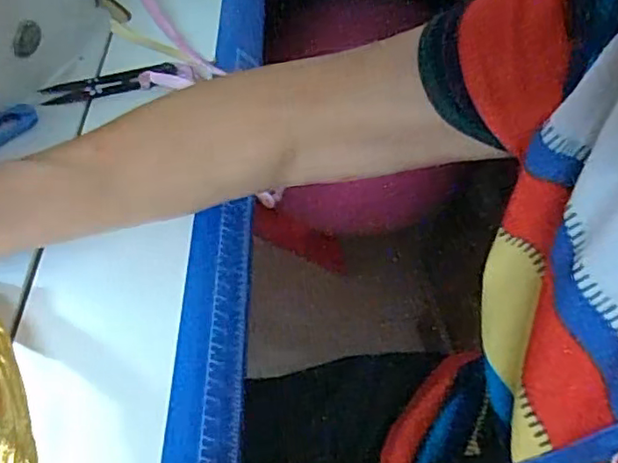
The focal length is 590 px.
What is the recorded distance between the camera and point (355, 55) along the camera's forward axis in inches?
13.17

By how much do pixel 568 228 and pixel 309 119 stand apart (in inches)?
5.25

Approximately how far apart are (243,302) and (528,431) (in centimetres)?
16.2

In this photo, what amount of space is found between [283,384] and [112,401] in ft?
0.876

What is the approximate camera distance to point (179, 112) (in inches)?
12.44

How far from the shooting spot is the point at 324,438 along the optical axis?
539 millimetres

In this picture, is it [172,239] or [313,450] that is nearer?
[172,239]

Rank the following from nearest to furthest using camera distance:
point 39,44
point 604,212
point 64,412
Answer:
point 604,212, point 64,412, point 39,44

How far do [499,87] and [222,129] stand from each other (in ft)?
0.454

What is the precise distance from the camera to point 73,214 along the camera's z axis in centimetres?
29.8

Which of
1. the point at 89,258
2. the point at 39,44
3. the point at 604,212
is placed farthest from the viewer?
the point at 39,44

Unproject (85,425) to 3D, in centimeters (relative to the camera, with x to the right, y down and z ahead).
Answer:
(-11.2, 9.6, 29.2)

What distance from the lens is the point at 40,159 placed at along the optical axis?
28.4 cm

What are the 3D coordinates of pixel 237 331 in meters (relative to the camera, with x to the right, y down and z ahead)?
(-0.044, 0.058, 0.350)

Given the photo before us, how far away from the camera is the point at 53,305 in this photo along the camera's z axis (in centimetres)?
32.1

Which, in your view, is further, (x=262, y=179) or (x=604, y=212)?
(x=262, y=179)

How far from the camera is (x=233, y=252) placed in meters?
0.375

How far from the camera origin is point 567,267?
0.271 m

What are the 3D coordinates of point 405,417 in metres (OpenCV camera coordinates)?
(0.063, 0.129, 0.446)

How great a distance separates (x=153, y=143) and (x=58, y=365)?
0.127m

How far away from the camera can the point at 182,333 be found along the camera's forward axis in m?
0.328

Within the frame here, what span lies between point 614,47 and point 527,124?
0.168 ft
